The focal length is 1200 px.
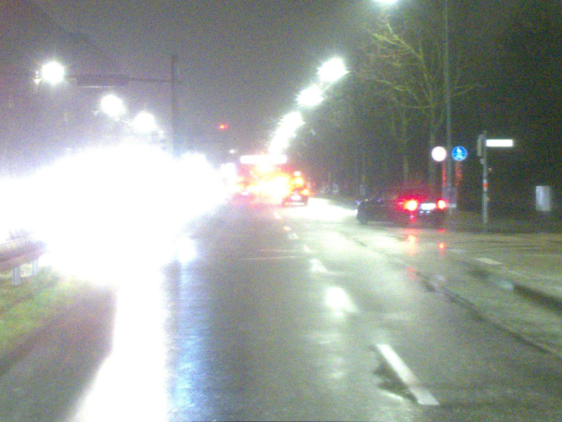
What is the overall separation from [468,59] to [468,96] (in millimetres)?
6058

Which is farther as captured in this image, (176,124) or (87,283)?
(176,124)

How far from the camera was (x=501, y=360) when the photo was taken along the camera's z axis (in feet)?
35.3

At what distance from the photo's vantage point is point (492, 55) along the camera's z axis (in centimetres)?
5384

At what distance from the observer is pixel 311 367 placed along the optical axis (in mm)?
10309

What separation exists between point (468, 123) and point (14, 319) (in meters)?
42.6

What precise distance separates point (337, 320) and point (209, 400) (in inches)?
199

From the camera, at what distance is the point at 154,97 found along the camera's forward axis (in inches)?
1649

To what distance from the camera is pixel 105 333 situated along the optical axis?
40.6ft

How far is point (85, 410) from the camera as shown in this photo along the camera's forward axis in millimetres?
8275

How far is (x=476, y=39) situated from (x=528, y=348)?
49.0m

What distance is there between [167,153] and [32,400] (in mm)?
33759

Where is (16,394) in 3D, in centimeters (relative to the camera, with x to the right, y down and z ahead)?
(-196, 135, 889)

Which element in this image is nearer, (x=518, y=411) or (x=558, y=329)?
(x=518, y=411)

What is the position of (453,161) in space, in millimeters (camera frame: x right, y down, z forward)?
(7564, -2138, 52888)

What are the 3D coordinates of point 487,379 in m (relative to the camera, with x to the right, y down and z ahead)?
(1.66, 1.34, 9.66)

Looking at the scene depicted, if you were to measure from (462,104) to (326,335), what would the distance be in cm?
4118

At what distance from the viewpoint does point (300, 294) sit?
641 inches

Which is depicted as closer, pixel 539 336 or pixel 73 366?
pixel 73 366

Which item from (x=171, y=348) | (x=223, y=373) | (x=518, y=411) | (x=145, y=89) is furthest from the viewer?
(x=145, y=89)

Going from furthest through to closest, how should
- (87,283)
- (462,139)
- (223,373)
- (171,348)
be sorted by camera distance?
(462,139), (87,283), (171,348), (223,373)

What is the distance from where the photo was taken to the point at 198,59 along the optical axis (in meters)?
42.1

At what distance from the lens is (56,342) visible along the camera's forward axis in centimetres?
1167
